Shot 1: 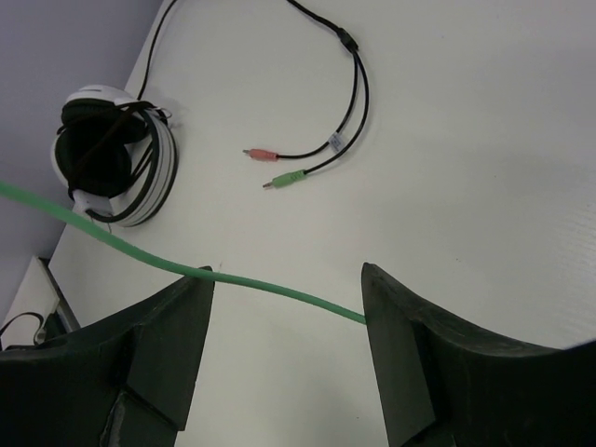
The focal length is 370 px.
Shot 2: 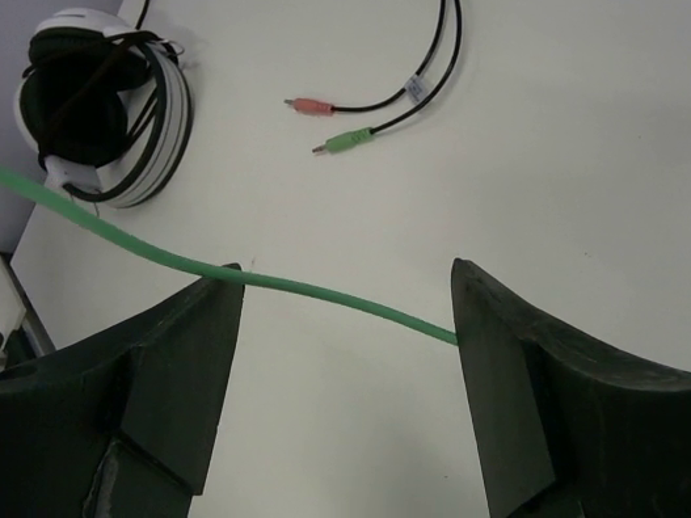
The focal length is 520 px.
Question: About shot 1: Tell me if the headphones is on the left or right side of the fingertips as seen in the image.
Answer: left

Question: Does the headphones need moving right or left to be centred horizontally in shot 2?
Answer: right

